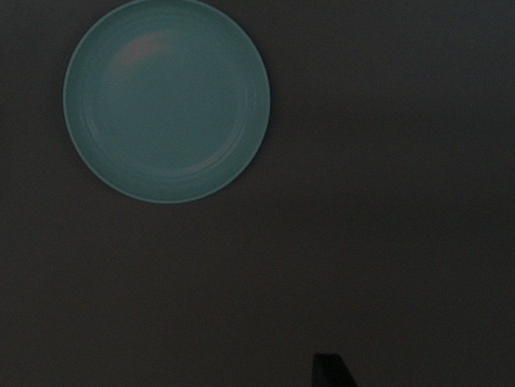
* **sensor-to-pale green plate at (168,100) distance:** 541 mm
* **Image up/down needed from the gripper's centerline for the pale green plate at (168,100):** Up
